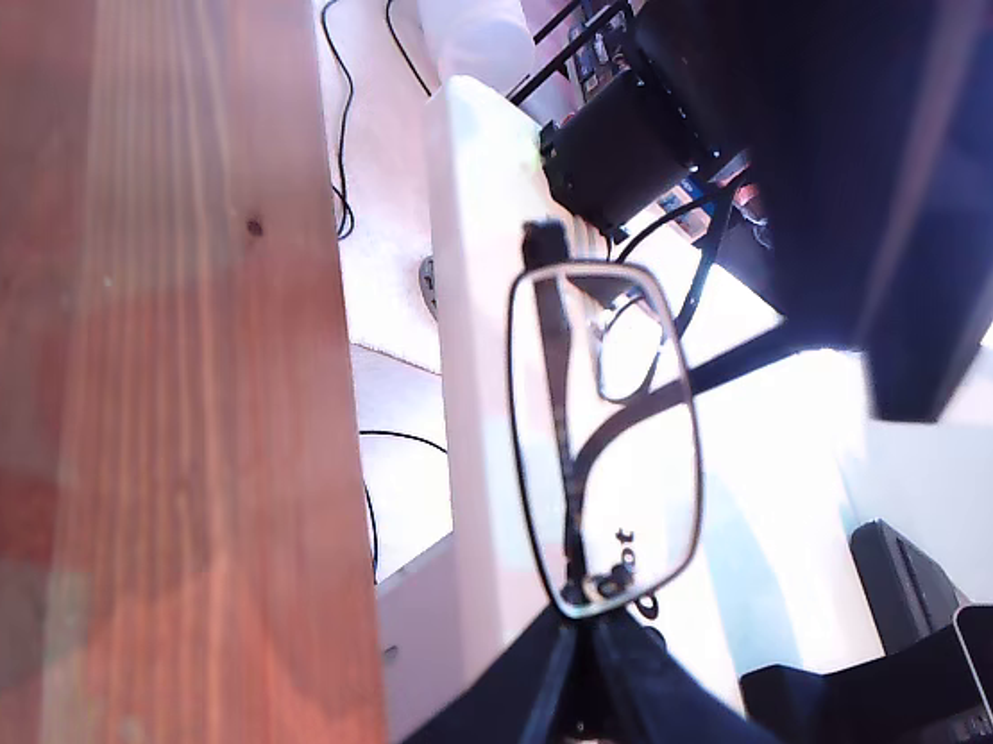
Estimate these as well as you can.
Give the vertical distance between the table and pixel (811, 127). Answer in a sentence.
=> It's 6.7 inches up.
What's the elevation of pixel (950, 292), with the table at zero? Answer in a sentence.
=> Its height is 6.8 inches.
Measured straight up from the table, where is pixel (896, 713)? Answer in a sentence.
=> It's 2.3 inches up.
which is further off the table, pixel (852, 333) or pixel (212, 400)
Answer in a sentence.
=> Pixel (852, 333) is higher.
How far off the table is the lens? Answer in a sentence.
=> The camera is at 7.4 inches.
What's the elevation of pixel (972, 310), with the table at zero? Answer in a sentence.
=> It's 6.8 inches up.
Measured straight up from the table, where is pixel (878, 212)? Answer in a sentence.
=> Its height is 6.8 inches.
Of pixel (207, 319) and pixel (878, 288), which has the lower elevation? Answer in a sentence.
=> Pixel (207, 319) is lower.
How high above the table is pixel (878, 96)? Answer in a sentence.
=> Its height is 7.0 inches.
